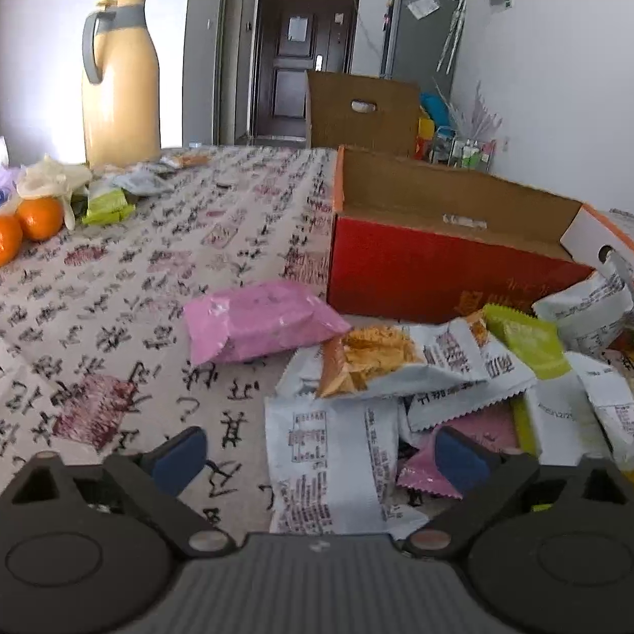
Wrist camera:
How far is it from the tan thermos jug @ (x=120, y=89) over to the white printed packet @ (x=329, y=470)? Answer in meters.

~0.614 m

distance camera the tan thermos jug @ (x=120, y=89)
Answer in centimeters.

Close to 43.7 cm.

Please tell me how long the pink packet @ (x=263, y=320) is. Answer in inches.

Around 3.2 in long.

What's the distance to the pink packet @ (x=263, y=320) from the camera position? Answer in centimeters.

It's roughly 19.8 cm from the lens.

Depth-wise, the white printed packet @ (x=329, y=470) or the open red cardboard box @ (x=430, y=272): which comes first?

The white printed packet, it seems.

